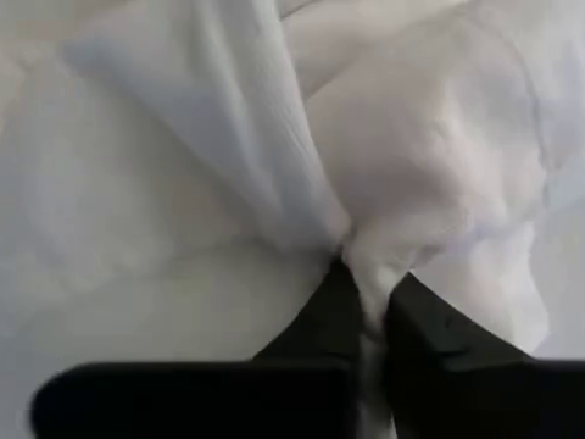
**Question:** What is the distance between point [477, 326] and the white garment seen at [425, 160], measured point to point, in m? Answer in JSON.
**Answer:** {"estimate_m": 0.05}

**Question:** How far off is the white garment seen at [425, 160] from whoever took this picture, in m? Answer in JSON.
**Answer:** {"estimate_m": 0.11}

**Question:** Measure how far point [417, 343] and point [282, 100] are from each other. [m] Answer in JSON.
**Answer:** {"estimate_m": 0.07}

